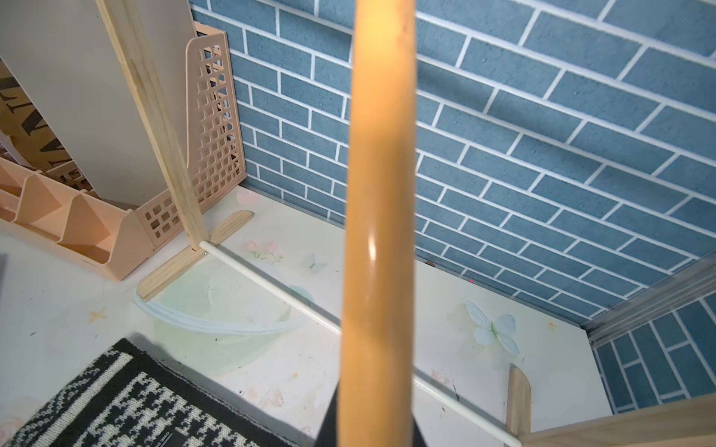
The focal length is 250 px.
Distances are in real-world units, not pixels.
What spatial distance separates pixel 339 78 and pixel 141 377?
0.48 metres

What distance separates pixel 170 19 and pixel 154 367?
45.5cm

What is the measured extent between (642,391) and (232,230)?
2.706 ft

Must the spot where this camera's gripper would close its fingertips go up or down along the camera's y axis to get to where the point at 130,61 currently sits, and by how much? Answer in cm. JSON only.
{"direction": "up", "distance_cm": 21.3}

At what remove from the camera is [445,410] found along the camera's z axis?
0.39 metres

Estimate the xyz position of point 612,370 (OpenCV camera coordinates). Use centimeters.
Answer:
(51.9, 26.6, 51.7)

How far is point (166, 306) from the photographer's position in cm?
39.6

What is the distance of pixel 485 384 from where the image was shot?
1.395ft

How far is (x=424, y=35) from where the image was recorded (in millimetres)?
345

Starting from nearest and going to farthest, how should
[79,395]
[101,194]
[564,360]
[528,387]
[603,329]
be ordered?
[79,395], [101,194], [528,387], [564,360], [603,329]

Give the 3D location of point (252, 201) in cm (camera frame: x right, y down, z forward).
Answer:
(-25.2, -6.6, 58.2)

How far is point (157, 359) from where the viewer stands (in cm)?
34.8

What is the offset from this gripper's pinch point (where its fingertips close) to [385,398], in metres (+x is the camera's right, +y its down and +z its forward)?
(0.004, -0.022, -0.049)

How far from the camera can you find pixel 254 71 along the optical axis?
454 millimetres

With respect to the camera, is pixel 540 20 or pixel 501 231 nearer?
pixel 540 20

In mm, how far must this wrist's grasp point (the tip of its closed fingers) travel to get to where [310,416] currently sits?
319

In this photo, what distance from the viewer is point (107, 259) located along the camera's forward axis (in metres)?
0.41

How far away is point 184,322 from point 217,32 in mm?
442

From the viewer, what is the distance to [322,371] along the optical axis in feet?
1.26

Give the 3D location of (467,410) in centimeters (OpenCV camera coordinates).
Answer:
(16.0, 25.0, 37.8)

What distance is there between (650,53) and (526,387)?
465 mm

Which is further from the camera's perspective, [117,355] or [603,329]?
[603,329]

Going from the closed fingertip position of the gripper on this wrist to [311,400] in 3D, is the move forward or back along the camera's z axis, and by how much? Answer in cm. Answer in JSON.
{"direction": "forward", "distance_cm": 26.2}

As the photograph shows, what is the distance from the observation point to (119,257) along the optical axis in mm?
385

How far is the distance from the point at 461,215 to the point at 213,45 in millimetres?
517

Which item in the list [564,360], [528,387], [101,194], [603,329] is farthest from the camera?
[603,329]

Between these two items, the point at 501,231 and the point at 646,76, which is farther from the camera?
the point at 501,231
